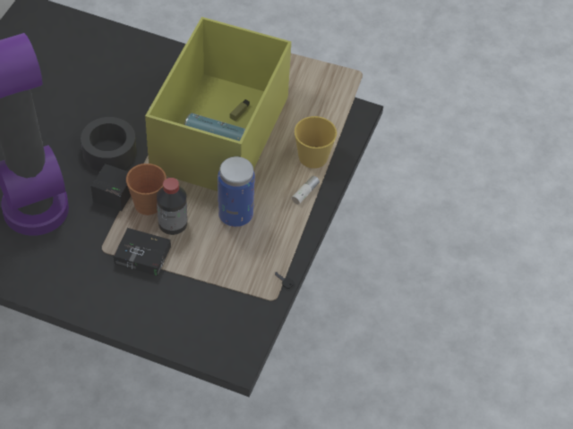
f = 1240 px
> Taking depth into account, what's the distance between the box near [111, 188] and the battery near [305, 189]? Give it in m.
0.39m
> What distance separates the box near [111, 188] from the camera? Give it in m.
2.46m
> How far is the surface at [241, 19] away from the jar near [235, 191]? Give it in m.
1.53m
> When you look at this picture and think about how far things are from the camera, which would you say is nearer, the surface at [402, 309] or the jar near [235, 191]?
the jar near [235, 191]
> Guess how far the surface at [68, 373] is from the lens. Give it in m.
3.03m
> What's the camera depth reading for the cup near [145, 187]? Give it in m.
2.50m
